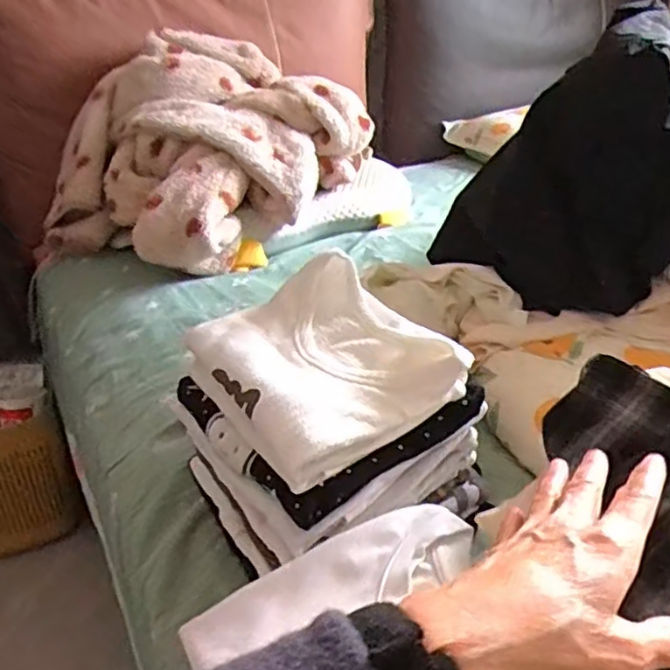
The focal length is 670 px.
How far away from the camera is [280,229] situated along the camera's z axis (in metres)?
1.152

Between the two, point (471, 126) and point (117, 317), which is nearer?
point (117, 317)

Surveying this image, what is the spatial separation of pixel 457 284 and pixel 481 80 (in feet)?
3.756

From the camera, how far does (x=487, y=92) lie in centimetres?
174.5

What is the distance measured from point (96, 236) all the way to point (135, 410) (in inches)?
24.10

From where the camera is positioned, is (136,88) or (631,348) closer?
(631,348)

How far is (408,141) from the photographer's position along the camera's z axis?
173.8cm

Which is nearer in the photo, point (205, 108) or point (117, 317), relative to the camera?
point (117, 317)

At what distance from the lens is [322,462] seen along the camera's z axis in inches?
17.40

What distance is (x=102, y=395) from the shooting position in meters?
0.859

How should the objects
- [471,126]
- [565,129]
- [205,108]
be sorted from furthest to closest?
[471,126], [205,108], [565,129]

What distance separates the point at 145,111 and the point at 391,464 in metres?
0.880

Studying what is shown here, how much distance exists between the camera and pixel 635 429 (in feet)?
1.492

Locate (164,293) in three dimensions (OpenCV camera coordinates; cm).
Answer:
(-26.4, -6.4, 102.9)

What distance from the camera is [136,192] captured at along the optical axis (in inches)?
45.00

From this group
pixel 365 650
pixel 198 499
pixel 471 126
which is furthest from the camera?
pixel 471 126

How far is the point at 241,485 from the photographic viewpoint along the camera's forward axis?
19.79 inches

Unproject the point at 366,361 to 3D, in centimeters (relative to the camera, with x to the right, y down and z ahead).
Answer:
(2.4, 2.0, 51.2)

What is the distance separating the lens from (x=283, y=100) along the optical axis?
1.149m

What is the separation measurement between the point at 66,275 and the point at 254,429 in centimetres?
81.5

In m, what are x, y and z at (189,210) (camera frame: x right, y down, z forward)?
(-0.228, -0.195, 1.043)

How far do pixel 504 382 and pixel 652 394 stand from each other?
0.767 feet

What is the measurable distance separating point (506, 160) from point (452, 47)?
3.459ft
